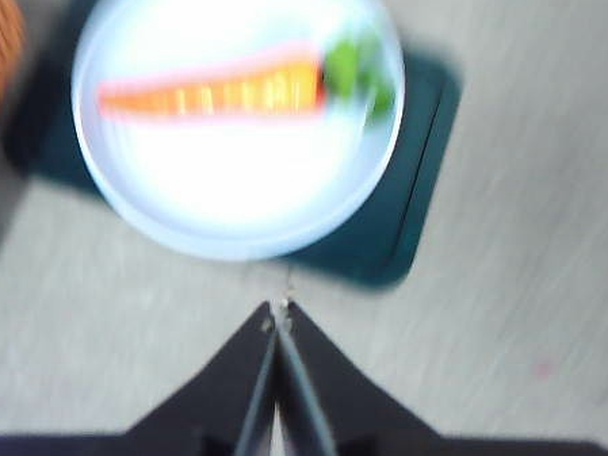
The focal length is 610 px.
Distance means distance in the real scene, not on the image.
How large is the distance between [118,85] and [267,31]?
0.339 feet

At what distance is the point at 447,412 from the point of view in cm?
36.5

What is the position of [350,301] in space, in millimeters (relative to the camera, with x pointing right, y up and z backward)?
(28, -45, -376)

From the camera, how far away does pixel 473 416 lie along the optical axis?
0.366 metres

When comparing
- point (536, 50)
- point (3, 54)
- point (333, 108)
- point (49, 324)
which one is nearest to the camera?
point (3, 54)

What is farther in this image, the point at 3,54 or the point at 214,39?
the point at 214,39

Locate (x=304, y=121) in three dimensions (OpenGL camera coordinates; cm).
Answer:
(0.0, 6.8, -38.7)

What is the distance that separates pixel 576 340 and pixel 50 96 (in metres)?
0.360

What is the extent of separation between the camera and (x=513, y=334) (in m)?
0.376

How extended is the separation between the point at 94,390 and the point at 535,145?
31.4 centimetres

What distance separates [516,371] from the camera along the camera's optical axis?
0.372 meters

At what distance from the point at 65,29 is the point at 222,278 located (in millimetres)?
198

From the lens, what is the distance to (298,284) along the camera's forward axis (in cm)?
37.7

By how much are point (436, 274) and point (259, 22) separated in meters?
0.198

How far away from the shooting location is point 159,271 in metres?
0.374

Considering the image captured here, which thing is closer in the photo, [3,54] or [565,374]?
[3,54]

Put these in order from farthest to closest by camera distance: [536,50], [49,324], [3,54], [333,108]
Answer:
[536,50] → [333,108] → [49,324] → [3,54]

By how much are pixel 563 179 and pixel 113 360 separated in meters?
0.302

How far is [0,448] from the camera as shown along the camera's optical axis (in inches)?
2.21

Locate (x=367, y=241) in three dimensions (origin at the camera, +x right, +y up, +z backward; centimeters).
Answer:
(3.9, -0.8, -37.8)

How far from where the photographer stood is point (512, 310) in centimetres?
37.9

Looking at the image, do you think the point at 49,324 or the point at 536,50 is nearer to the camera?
the point at 49,324

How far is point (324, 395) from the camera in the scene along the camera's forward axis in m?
0.090
